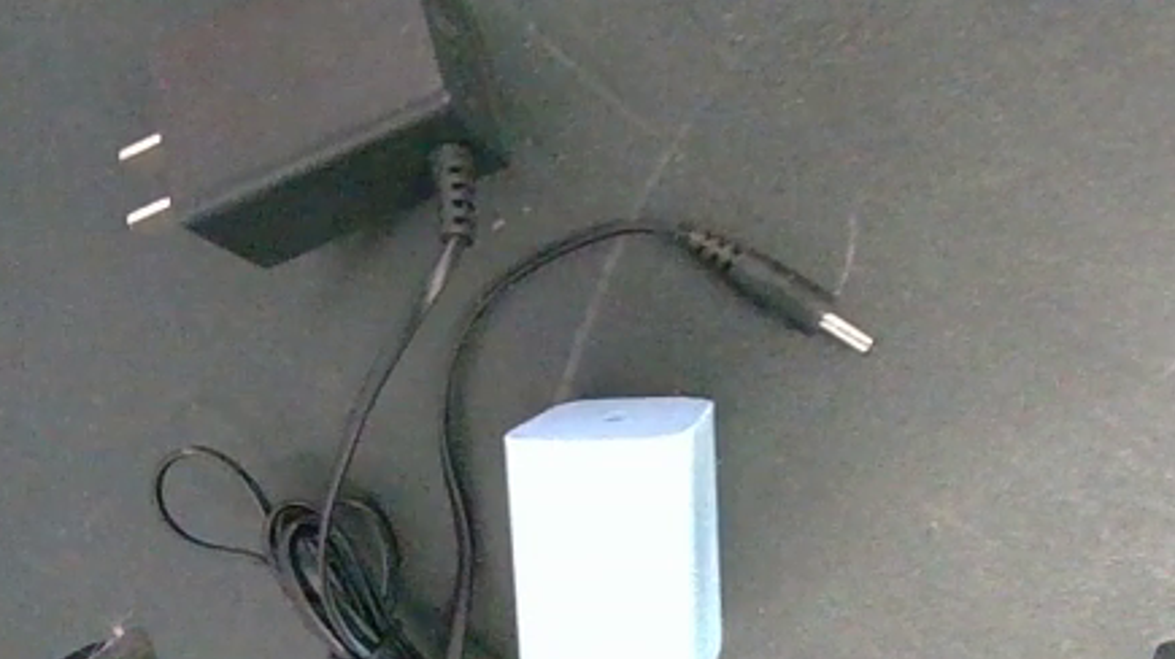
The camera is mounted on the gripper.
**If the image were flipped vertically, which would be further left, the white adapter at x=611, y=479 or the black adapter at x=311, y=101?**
The black adapter.

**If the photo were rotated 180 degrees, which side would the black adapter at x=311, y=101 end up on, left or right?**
Right.

